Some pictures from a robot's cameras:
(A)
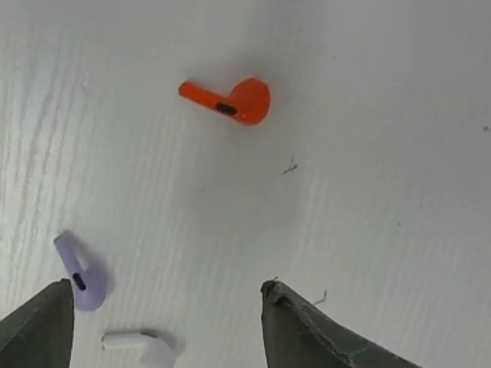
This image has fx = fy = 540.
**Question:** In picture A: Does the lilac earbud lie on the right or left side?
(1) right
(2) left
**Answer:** 2

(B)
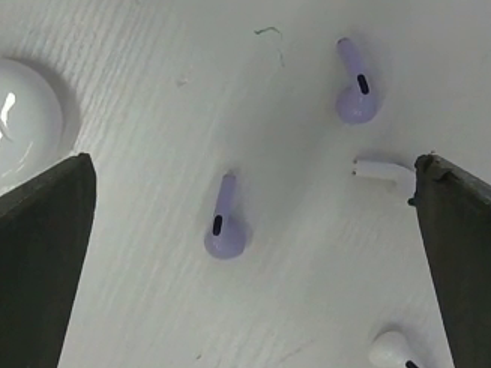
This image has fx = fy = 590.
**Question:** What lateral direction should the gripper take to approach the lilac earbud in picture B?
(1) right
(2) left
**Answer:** 1

